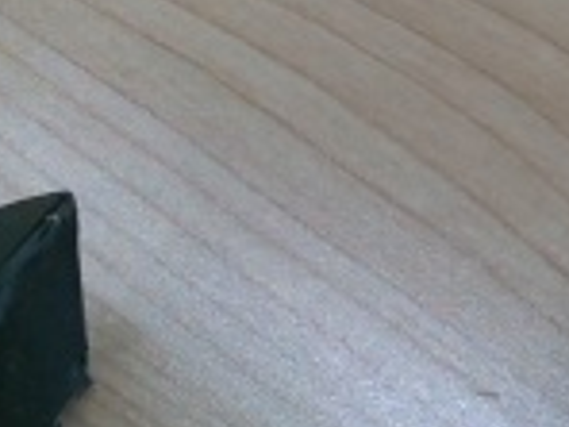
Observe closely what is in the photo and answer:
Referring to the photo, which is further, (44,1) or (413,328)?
(44,1)

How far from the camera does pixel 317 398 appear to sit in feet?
0.335

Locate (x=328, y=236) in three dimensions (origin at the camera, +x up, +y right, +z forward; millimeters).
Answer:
(-3, 6, 112)

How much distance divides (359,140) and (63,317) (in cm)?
5.1

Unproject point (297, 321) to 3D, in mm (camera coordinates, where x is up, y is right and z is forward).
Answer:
(-14, 2, 107)

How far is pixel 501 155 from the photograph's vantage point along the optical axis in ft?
0.382

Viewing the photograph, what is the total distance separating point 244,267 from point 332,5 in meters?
0.046

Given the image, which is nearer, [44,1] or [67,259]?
[67,259]

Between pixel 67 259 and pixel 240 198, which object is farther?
pixel 240 198

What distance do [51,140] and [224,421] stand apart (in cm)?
4.8

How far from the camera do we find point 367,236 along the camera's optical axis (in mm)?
112

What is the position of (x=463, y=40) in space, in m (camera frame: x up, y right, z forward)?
(0.026, 0.027, 0.126)

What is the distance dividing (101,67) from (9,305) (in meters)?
0.060

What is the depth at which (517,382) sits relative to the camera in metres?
0.102

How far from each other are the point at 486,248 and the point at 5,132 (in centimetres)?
7.0

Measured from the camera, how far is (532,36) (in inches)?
4.97

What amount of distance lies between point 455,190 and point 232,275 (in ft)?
0.107

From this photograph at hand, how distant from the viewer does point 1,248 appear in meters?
0.080

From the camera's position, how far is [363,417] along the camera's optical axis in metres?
0.101

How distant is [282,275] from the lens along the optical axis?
4.31 inches

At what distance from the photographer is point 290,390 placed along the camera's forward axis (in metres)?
0.103
